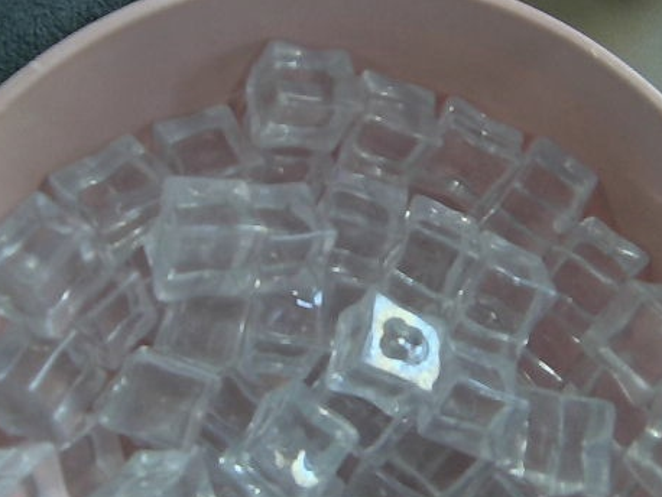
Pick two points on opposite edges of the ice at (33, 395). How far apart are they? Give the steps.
True size ≈ 2.3 cm
Edge pixels: (27, 434), (42, 339)
Size in pixels = √((42 - 27)² + (434 - 339)²) = 96 px
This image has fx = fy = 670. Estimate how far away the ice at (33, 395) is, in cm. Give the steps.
Depth = focal length · true size / size in pixels = 670 · 2.3 / 96 = 16.1 cm
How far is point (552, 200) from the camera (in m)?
0.184
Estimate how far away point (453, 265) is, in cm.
18.3
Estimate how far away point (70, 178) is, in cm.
16.2
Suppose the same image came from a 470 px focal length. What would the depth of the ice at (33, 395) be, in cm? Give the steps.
Depth = focal length · true size / size in pixels = 470 · 2.3 / 96 = 11.3 cm
